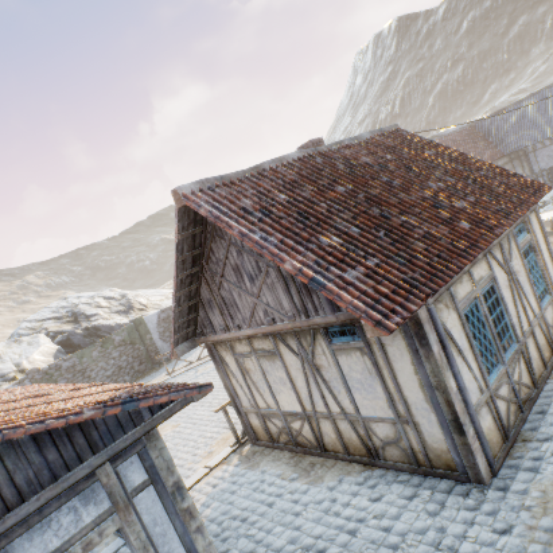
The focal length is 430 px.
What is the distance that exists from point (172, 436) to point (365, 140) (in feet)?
34.4

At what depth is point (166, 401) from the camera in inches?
224

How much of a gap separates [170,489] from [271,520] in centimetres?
289

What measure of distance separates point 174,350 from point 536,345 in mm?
7471

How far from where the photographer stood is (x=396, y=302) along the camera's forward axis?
19.6 feet

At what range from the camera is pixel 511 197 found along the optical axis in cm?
968

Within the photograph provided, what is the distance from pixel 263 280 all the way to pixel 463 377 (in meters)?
3.57

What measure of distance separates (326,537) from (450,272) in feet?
15.0

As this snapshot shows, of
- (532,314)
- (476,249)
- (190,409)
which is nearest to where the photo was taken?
(476,249)

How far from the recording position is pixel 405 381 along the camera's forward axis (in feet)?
22.3

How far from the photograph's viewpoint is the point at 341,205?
26.4ft

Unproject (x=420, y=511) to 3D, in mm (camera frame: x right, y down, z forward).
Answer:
(2148, 3552, 6482)

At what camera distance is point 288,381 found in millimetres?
8812

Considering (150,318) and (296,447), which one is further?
(150,318)

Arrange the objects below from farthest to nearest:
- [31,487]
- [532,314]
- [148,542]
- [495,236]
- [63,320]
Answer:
[63,320]
[532,314]
[495,236]
[148,542]
[31,487]

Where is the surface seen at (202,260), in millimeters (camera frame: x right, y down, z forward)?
(-1539, -318, 8772)

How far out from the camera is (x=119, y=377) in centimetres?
2428

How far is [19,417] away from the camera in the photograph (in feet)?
16.8

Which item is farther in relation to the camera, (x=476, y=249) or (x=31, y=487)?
(x=476, y=249)

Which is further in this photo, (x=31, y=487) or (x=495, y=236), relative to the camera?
(x=495, y=236)

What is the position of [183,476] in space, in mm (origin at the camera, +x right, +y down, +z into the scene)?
(-2357, 5057, 10536)

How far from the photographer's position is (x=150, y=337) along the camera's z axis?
2585cm

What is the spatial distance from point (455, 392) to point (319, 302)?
2.40m
